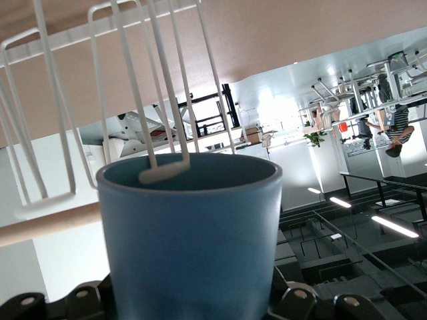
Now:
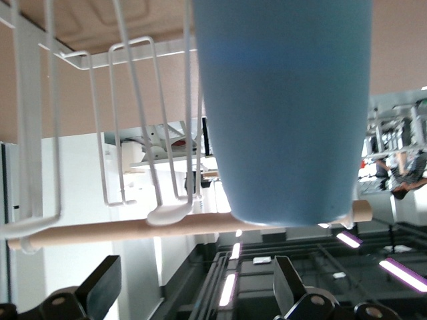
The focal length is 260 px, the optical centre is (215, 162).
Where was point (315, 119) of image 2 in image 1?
moved
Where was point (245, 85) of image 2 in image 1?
moved
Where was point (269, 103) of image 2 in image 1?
moved
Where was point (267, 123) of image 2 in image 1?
moved
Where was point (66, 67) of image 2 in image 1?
out of view
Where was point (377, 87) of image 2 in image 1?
[320, 48]
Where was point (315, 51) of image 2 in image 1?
moved
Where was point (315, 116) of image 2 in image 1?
moved
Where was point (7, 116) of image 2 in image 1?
out of view
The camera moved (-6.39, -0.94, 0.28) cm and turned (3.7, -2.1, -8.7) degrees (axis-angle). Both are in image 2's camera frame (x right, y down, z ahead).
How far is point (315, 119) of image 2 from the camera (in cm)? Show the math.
Match in image 1: it moved, so can't triangulate
Depth ≈ 9.9 cm
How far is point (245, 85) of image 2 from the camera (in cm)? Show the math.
Match in image 1: it moved, so can't triangulate
Depth ≈ 10.0 cm
